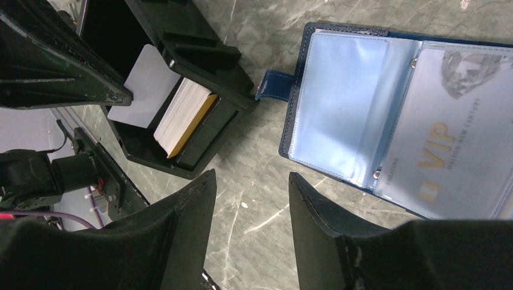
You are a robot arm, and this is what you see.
> Operator check: the pale whitish credit card located at (446, 175) left or right of TCP?
(a) left
(b) right
(b)
